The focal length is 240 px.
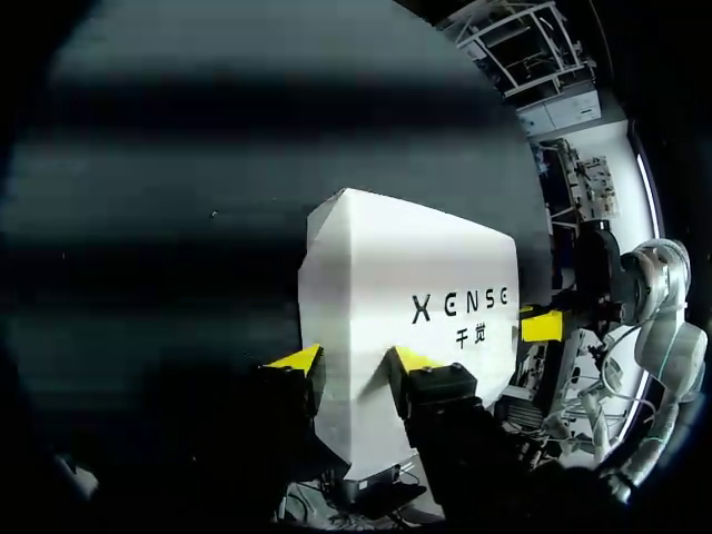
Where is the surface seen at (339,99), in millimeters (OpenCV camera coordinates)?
(-14, -124, 149)

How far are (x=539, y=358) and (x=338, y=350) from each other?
163.02 inches

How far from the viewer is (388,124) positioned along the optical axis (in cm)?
17.4

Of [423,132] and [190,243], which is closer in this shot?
[190,243]

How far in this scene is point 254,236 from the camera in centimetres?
11.3

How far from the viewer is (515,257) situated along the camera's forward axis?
188 mm

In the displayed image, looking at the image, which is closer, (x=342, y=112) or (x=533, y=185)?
(x=342, y=112)

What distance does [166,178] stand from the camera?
0.086 m

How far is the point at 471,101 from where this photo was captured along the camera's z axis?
29.5 cm

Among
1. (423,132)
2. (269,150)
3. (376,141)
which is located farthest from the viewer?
(423,132)

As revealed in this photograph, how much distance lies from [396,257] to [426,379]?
0.059m

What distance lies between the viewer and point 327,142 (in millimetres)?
141

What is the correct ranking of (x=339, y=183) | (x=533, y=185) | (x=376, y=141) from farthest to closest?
(x=533, y=185) > (x=376, y=141) > (x=339, y=183)

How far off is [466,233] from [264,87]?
170 millimetres

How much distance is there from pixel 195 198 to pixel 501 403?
6.343ft

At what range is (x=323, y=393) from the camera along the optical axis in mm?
104

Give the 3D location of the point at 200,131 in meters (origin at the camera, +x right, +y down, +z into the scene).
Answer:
(-0.089, -0.073, 0.096)

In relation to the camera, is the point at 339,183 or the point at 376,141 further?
the point at 376,141

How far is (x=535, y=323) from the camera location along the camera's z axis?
15.2cm

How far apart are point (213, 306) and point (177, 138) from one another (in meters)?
0.096

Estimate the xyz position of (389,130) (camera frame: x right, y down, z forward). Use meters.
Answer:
(0.027, -0.109, 0.174)

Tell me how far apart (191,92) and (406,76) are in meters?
0.221

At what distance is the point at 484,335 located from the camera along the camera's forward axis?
14.9cm
